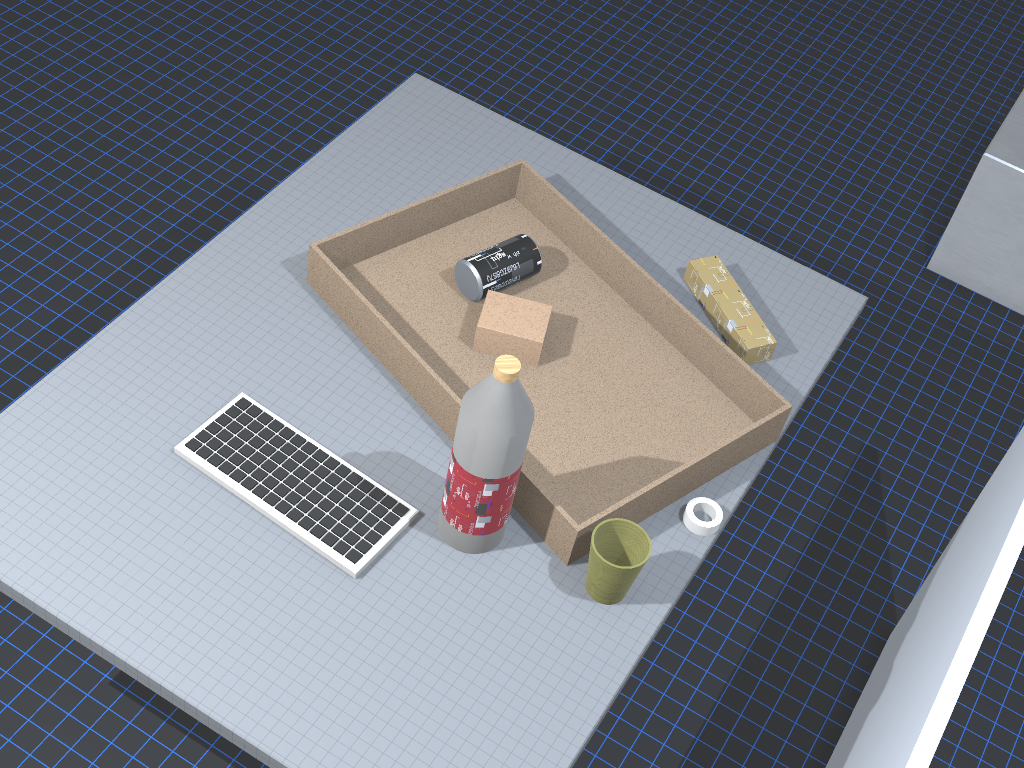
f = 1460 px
Relative to the camera, the can at column 498, row 267 sits at a depth of 2.14 m.
The distance between the lens and the bottle at column 486, row 460 is 1.73 m.
Judging by eye, the box at column 512, row 327 is 2.07 m from the camera.
The photo places the point at column 733, row 527 at a depth of 2.90 m.
